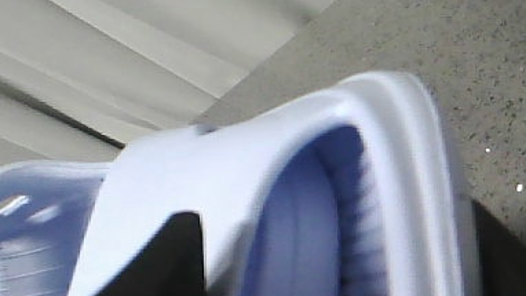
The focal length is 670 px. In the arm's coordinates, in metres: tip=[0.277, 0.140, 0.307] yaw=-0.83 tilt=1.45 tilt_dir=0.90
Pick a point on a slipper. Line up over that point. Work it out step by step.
Slipper: pixel (423, 168)
Going straight down, the gripper lands at: (374, 276)
Offset right in the image: about 0.023 m
Offset up in the image: about 0.002 m
Image right, in the arm's axes = (cos(yaw), sin(yaw)) = (cos(-0.83), sin(-0.83)) = (0.675, -0.738)
Image up, in the arm's axes = (-sin(yaw), cos(yaw)) = (0.738, 0.675)
Move = offset right * image right + offset up * image up = 0.023 * (0.675, -0.738) + 0.002 * (0.738, 0.675) = (0.017, -0.016) m
New position = tip + move = (0.277, 0.140) + (0.017, -0.016) = (0.294, 0.124) m
Length of the move = sqrt(0.017^2 + (-0.016)^2) = 0.023 m
Already lined up (within 0.02 m)? 0.023 >= 0.02, so no
